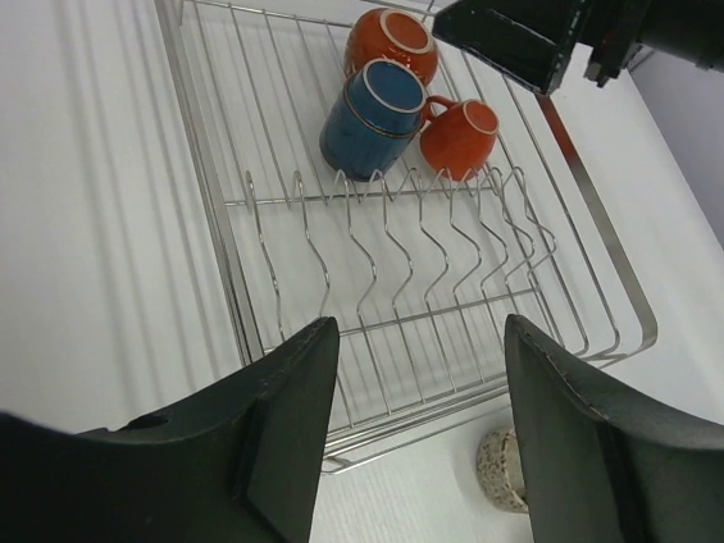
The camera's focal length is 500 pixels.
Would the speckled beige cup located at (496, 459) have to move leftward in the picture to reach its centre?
yes
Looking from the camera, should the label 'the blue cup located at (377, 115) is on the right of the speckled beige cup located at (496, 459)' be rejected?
yes
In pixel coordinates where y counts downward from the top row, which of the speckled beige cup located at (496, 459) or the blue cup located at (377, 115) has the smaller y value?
the blue cup
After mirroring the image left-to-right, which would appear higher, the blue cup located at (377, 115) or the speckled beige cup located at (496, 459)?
the blue cup
